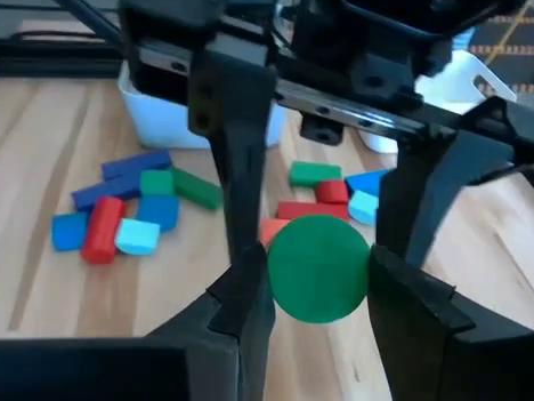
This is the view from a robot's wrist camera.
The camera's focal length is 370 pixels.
> If this photo were printed on thin paper and viewed from the printed side, on which side would the blue block at (155, 160) be: left or right?
Left.
> Pushed sideways the long way to the frame's border, which border does the blue block at (155, 160) hit, left or right?
Right.
